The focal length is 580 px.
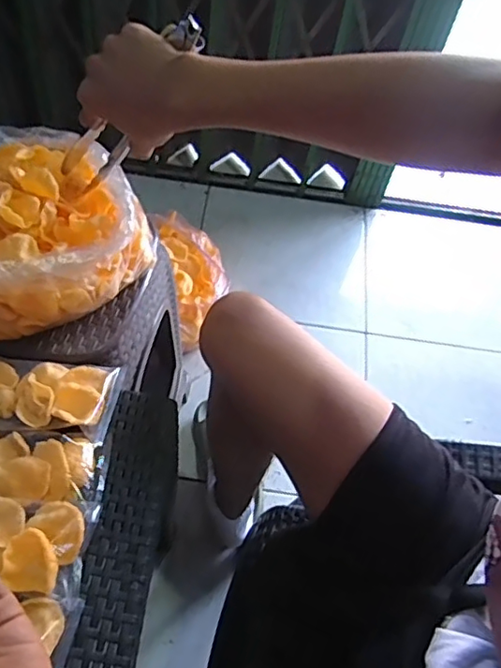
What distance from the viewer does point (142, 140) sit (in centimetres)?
50.7

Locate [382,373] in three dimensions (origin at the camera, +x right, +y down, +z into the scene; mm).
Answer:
(277, 86, 1243)

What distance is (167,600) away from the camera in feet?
2.90

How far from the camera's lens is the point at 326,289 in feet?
4.35

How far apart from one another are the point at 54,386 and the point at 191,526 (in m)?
0.47

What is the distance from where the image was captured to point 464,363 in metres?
1.25

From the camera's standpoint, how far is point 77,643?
46.7cm

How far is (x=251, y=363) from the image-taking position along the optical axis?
0.60 meters

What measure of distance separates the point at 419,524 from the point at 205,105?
0.42 m

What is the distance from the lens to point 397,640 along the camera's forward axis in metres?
0.49

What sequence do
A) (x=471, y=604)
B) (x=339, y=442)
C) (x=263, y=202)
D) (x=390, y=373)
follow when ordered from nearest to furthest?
(x=471, y=604) < (x=339, y=442) < (x=390, y=373) < (x=263, y=202)

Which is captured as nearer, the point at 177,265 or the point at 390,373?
the point at 177,265

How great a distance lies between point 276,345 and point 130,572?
264 millimetres

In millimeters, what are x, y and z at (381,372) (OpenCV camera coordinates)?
(275, 85, 1246)

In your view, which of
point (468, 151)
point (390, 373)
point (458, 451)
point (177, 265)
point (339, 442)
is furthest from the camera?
point (390, 373)

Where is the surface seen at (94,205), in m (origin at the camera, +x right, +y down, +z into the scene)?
(-0.172, -0.139, 0.637)

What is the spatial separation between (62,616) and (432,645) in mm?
311

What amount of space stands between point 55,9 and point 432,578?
1172 mm

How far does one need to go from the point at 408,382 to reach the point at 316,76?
0.89m

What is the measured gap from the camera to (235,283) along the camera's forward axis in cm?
126.7

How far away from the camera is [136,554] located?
0.52 meters

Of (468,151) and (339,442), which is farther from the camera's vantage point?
(339,442)

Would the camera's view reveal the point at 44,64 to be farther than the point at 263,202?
No
